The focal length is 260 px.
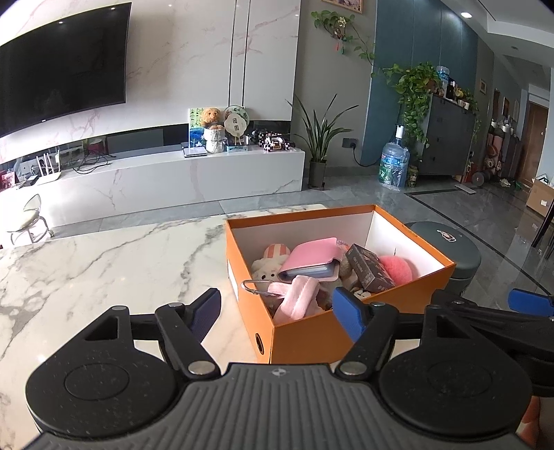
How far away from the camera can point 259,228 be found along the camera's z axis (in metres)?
0.407

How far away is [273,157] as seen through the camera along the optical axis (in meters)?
1.665

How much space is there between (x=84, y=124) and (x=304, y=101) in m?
1.624

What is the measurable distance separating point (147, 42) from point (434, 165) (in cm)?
279.2

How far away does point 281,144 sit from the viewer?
170.9cm

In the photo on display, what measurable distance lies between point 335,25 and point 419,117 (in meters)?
1.163

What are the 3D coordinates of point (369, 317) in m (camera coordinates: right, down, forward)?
(0.040, 0.038, 0.103)

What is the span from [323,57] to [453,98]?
1.812 metres

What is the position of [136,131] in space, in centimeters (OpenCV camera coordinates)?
(-95.0, -66.8, 145.3)

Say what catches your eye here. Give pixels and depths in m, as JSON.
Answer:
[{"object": "orange box", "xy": [312, 339], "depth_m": 0.251}, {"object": "pink wallet", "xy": [312, 258], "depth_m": 0.327}, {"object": "marble table", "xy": [104, 263], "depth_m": 0.434}, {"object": "dark green lidded bin", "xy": [450, 249], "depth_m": 0.571}, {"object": "dark illustrated card box", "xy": [369, 267], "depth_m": 0.344}, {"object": "white TV bench", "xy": [156, 183], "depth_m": 1.433}]

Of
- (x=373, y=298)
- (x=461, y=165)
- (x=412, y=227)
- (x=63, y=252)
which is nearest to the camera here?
(x=373, y=298)

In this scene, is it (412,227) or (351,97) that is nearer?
(412,227)

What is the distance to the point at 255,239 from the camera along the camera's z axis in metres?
0.414

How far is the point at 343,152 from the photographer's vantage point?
7.263 ft

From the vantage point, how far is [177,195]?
5.001 feet

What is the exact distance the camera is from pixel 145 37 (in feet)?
3.710

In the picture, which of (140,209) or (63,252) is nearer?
(63,252)

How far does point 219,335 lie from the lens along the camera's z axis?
0.334 meters
